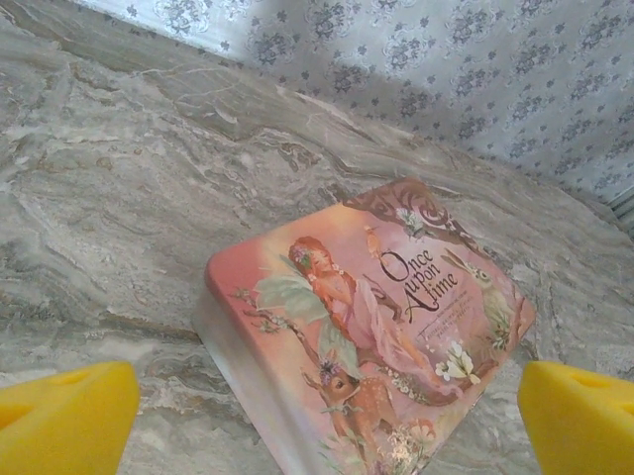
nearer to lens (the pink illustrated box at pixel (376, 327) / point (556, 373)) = point (556, 373)
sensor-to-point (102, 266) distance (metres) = 0.301
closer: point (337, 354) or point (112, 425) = point (112, 425)
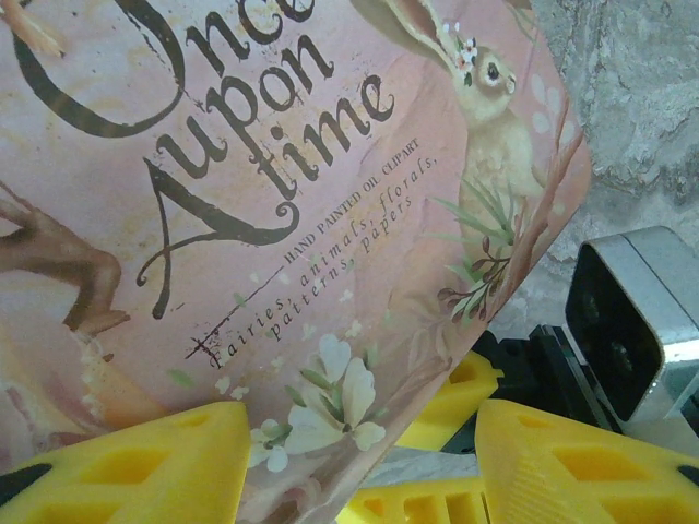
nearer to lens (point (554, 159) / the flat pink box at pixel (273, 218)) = flat pink box at pixel (273, 218)
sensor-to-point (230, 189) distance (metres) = 0.087
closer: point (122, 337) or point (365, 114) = point (122, 337)
